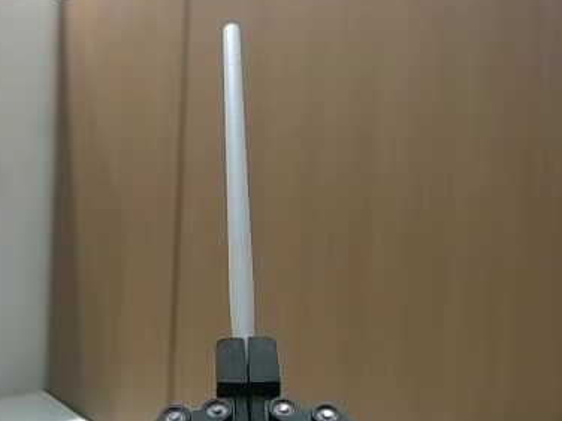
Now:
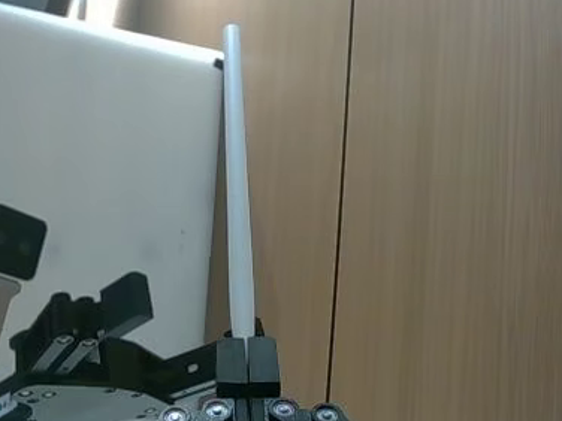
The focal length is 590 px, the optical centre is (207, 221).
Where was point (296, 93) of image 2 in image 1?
[137, 25]
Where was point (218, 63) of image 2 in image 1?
out of view
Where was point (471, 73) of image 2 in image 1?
[294, 12]
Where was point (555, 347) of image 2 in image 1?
[357, 241]
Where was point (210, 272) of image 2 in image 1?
[55, 202]
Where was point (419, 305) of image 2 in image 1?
[252, 217]
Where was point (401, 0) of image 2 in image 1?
out of view
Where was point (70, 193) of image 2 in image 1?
out of view
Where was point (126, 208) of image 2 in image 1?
out of view
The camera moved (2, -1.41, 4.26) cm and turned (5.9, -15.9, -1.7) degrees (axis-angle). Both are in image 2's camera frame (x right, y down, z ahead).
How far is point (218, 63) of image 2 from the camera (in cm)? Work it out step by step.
In image 1: out of view, so can't triangulate
Depth ≈ 94.7 cm
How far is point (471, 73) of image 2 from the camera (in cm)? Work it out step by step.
In image 1: (294, 12)
Lens distortion: small
Corrected for the turn = (294, 12) rotated by (-5.9, 15.9, 1.7) degrees = (473, 69)
Disparity in y = 69 − 73 = -4 px, too small to triangulate
Depth ≈ 47.8 cm
